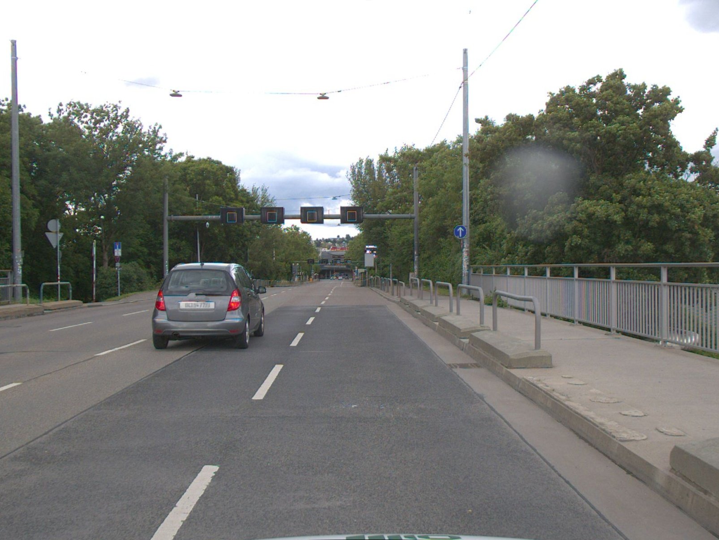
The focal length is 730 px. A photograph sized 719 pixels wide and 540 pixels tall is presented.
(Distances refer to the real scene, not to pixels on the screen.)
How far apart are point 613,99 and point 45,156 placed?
4354cm

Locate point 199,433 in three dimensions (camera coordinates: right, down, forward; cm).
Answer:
(-149, 144, 675)

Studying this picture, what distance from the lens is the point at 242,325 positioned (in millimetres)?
12785

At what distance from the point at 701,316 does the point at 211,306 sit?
7.83 m

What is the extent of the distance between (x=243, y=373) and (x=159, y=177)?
46289mm

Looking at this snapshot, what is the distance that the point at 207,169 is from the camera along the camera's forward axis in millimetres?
69753

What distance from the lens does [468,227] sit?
40642 mm

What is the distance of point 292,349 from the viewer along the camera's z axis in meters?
13.7

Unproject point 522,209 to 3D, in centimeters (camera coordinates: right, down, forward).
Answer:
(659, -233, 2924)

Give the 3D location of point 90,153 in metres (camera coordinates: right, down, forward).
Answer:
(-19.49, -8.06, 52.65)

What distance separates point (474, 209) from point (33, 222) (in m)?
30.9

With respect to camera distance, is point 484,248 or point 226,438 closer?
point 226,438

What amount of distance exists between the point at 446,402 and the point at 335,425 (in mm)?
1751

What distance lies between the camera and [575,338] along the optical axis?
1342 centimetres

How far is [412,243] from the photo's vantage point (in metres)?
64.7

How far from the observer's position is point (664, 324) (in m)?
11.9

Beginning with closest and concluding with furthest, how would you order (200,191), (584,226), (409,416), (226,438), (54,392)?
(226,438)
(409,416)
(54,392)
(584,226)
(200,191)

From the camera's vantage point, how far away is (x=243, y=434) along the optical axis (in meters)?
6.64

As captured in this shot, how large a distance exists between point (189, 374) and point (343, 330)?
791cm

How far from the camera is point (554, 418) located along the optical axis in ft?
24.0

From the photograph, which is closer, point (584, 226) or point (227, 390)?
point (227, 390)

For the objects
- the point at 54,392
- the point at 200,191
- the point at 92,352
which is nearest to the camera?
the point at 54,392

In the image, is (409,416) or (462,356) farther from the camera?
(462,356)
